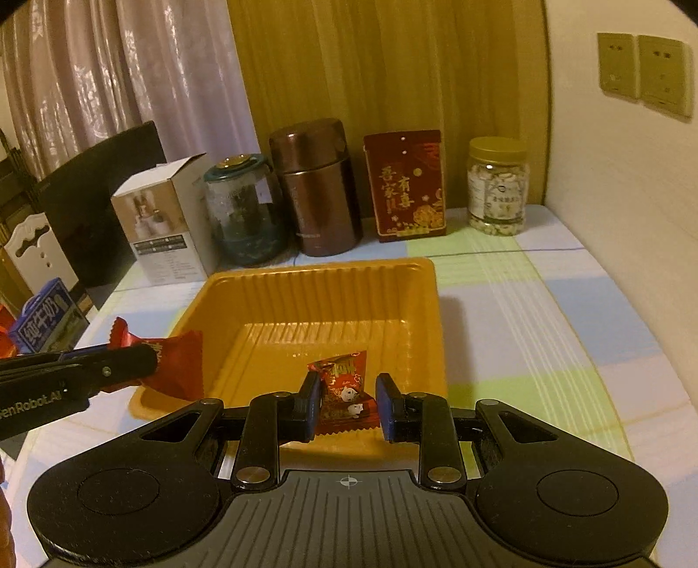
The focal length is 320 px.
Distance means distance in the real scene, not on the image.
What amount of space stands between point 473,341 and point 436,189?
0.232 metres

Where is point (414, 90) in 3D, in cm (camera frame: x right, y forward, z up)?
(9.8, 42.3, 32.7)

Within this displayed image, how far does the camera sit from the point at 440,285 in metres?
0.401

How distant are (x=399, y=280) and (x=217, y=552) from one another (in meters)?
0.321

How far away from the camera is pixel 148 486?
46 millimetres

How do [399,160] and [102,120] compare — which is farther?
[102,120]

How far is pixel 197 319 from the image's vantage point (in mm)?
343

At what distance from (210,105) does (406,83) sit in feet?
3.666

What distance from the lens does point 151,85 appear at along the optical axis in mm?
1019

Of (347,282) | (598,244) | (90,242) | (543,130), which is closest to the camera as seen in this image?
(347,282)

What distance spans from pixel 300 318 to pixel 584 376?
324 millimetres

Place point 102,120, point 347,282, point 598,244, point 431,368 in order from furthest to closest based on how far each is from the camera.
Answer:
point 102,120
point 598,244
point 347,282
point 431,368

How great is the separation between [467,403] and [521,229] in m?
0.330

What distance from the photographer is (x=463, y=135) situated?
0.466 metres

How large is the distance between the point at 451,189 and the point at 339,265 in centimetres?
30.3

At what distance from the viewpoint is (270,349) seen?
1.193 ft

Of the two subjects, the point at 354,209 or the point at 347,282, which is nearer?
the point at 347,282

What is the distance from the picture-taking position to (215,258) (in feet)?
1.691

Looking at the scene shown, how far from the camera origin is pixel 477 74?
1.298ft

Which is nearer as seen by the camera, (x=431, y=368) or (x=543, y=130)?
(x=431, y=368)

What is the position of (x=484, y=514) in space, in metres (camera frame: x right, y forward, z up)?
(0.023, 0.044, -0.037)

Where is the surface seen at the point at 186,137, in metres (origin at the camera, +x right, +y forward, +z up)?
(-0.755, 1.217, 0.749)

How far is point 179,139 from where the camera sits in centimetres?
122.6
